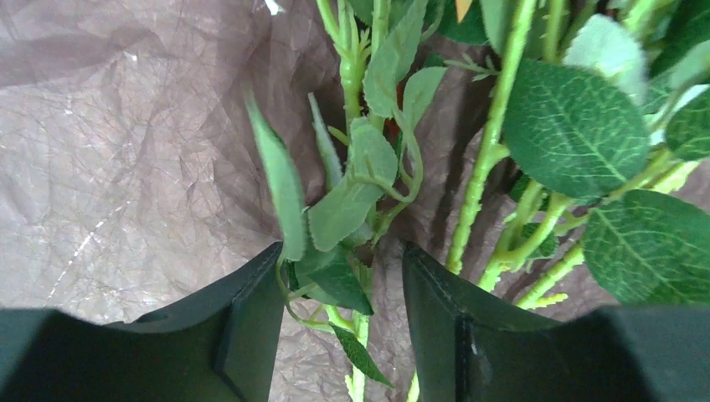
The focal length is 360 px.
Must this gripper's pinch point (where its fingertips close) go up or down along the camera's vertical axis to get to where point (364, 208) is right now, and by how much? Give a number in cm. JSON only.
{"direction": "up", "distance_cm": 1.7}

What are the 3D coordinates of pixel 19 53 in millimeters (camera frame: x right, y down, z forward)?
(-106, -49, 116)

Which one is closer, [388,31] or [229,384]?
[229,384]

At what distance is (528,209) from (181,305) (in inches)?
4.11

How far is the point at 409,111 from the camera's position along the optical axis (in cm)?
10.0

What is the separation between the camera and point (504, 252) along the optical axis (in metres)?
0.126

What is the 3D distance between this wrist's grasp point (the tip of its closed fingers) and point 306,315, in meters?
0.039

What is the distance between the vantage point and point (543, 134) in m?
0.099

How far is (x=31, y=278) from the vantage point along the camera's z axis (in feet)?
0.494

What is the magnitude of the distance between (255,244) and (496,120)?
0.334 ft

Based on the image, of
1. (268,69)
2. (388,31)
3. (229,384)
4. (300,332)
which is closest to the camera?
(229,384)

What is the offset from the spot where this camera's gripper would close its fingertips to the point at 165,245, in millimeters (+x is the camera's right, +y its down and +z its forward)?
(-74, -1, 0)

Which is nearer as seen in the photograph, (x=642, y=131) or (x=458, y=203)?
(x=642, y=131)

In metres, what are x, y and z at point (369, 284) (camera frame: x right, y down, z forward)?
(0.007, 0.029, 0.134)

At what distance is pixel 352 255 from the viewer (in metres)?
0.112

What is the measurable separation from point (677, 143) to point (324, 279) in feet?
0.315

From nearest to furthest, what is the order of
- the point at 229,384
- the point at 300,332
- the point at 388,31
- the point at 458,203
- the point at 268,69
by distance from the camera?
the point at 229,384, the point at 388,31, the point at 268,69, the point at 458,203, the point at 300,332

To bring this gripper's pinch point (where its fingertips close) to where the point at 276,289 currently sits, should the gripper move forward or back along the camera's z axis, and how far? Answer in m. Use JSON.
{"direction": "back", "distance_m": 0.034}

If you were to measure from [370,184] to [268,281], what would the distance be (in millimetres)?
42

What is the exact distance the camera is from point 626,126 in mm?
86

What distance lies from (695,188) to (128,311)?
234 mm

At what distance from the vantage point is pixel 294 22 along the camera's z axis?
0.109 meters

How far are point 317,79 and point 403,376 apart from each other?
0.146m

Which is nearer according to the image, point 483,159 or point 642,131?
point 642,131

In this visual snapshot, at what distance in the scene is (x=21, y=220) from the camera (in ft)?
0.454

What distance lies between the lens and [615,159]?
0.299 ft

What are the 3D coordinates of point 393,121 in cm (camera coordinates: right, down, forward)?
(1.2, -2.3, 10.0)
